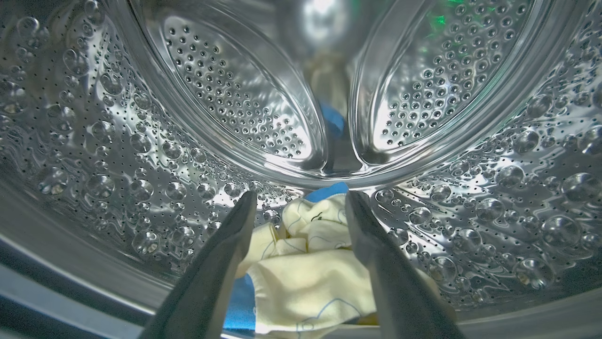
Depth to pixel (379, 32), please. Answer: ~26.5 cm
